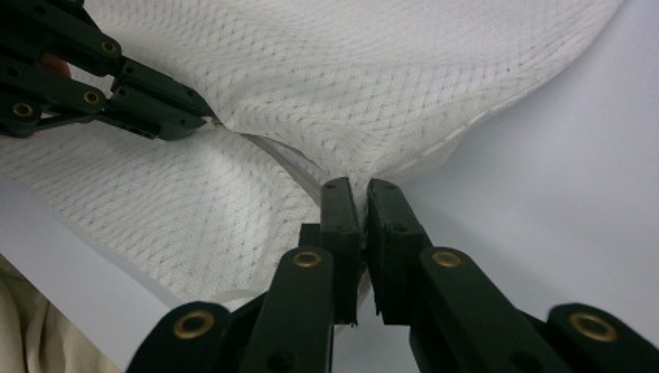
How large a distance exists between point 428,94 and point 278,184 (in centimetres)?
8.4

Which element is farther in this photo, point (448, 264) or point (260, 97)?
point (260, 97)

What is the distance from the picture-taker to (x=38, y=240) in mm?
174

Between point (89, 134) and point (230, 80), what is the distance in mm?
91

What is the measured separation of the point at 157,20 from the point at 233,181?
11.6 cm

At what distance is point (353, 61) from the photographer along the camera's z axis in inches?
7.16

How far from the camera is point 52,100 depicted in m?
0.126

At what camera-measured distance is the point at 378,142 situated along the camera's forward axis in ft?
0.502

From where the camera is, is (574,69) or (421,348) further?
(574,69)

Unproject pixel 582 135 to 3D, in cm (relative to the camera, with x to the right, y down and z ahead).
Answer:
(12.4, -2.4, 16.4)

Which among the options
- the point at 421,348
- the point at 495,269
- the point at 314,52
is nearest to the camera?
the point at 421,348

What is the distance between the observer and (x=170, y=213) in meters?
0.170

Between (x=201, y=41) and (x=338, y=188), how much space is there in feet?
0.462

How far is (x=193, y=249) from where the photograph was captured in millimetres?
163

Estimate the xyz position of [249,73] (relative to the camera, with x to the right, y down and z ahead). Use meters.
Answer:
(-0.041, -0.058, 0.174)

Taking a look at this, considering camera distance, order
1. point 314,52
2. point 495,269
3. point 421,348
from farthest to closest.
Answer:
point 314,52
point 495,269
point 421,348

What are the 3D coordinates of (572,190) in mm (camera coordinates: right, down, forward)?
(113, 2, 156)

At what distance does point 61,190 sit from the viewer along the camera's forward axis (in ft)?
0.586

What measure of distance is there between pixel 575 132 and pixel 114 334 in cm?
24.0

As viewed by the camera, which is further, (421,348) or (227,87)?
(227,87)

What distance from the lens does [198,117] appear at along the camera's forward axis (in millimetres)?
171

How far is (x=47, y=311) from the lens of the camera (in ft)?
0.697
